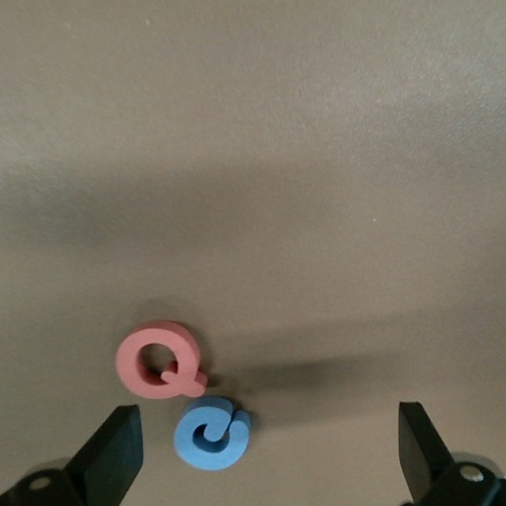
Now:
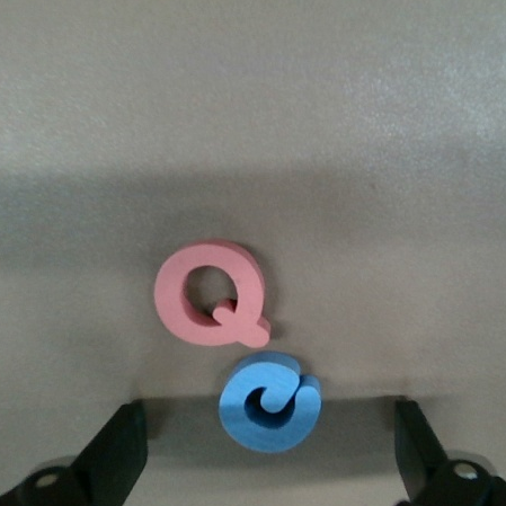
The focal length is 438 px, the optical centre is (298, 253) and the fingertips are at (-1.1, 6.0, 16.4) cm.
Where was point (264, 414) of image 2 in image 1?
[208, 443]
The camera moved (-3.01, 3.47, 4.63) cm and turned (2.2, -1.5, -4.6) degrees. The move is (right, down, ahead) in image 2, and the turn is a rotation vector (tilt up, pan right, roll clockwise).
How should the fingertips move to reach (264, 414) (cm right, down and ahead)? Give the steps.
In image 1: (208, 443)
Lens distortion: small
Corrected for the turn = (208, 443) rotated by (-2.2, 1.5, 4.6) degrees = (203, 455)
Shift in x = 203 - 264 = -61 px
Pixels from centre = 203 - 298 = -95 px
Depth = (focal length * move right - pixels from centre * move ahead) / shift = (438 * (-3.01) - (-95) * 4.63) / (-61) = (-1318.38 - (-439.85)) / (-61) = -878.53 / (-61) = 14.4 cm
Right of the camera = (x - centre x) * depth / focal length = (264 - 298) * 14.4 / 438 = -1.1 cm
Down from the camera = (y - centre y) * depth / focal length = (414 - 253) * 14.4 / 438 = 5.3 cm
From the fingertips = (right, down, depth) - fingertips = (-1.1, 5.3, 14.4) - (-1.1, 6.0, 16.4) = (0.0, -0.7, -2.0) cm
Between the fingers? yes
